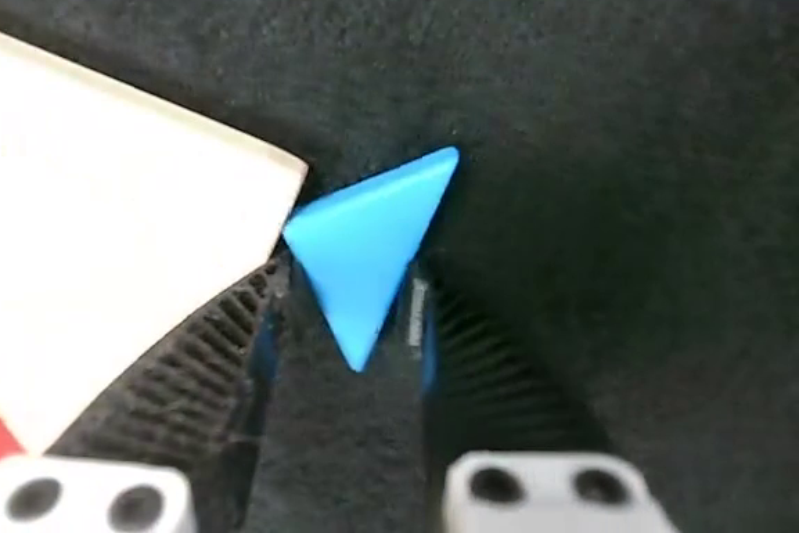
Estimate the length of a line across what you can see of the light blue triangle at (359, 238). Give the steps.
Physical span ≈ 2.4 cm
Endpoints: (297, 209), (411, 262)
Apparent span = √((411 − 297)² + (262 − 209)²) = 126 px
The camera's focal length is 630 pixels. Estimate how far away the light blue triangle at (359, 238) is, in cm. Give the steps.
Depth = focal length × physical span / apparent span = 630 × 2.4 / 126 = 12.0 cm
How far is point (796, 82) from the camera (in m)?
0.114
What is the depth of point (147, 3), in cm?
11.0
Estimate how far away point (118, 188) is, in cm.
11.9
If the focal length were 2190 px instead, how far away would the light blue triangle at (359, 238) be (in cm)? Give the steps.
Depth = focal length × physical span / apparent span = 2190 × 2.4 / 126 = 41.7 cm
